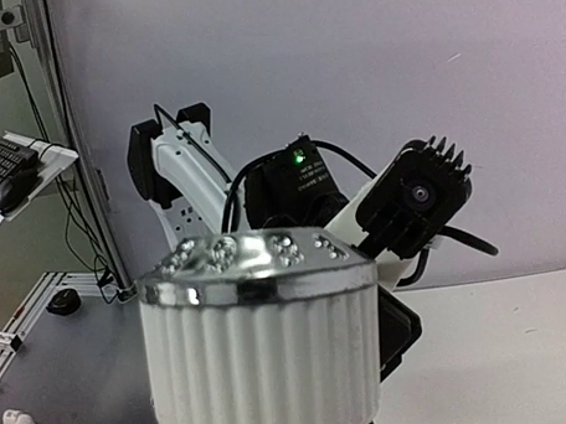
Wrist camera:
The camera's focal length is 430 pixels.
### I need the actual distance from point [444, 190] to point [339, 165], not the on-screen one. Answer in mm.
576 mm

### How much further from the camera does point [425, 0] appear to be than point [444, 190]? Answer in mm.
424 mm

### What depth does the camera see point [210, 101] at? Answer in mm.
701 mm

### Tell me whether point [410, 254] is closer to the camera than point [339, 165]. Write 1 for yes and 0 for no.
1

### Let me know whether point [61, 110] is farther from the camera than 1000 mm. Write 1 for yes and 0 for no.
0

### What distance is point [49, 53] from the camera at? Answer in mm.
634 mm

